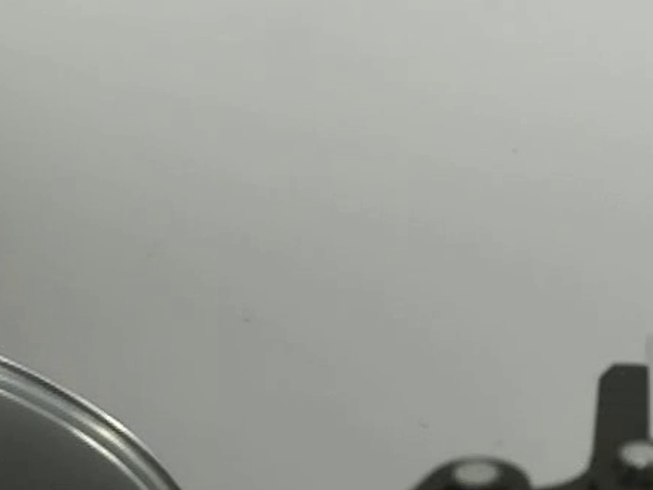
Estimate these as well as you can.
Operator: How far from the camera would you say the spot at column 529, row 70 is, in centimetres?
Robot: Looks like 81.5 cm.
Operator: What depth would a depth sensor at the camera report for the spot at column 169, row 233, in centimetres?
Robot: I'd say 103.5 cm.
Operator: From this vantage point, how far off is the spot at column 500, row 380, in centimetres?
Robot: It's roughly 82.1 cm from the lens.
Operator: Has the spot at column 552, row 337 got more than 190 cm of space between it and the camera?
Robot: No
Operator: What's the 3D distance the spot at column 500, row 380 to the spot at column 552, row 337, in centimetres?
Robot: roughly 5.5 cm
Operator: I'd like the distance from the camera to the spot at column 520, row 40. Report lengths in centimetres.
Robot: Maybe 82.0 cm.
